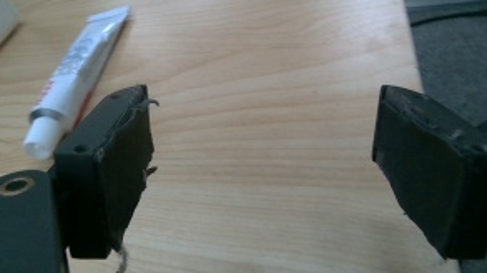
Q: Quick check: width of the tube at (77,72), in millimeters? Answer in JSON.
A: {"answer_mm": 22}
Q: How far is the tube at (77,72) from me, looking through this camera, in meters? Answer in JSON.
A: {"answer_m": 0.202}
